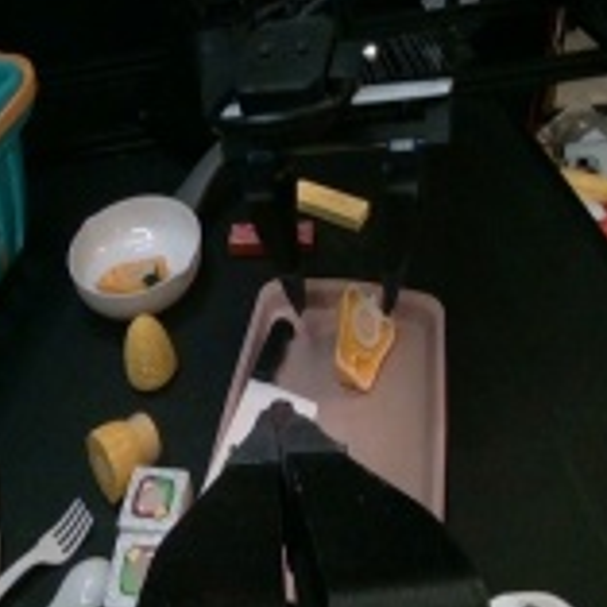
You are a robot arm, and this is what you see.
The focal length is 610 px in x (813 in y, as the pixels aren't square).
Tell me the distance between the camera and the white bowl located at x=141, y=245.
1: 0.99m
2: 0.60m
2
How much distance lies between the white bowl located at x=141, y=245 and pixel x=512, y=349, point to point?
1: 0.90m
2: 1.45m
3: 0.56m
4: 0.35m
4
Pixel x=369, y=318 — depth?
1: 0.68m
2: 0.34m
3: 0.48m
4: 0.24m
3
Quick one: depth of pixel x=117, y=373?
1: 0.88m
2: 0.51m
2
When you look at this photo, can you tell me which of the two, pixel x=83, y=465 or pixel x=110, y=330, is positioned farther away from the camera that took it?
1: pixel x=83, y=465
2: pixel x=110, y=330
2
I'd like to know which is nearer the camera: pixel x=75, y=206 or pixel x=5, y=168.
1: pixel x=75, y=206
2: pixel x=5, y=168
2
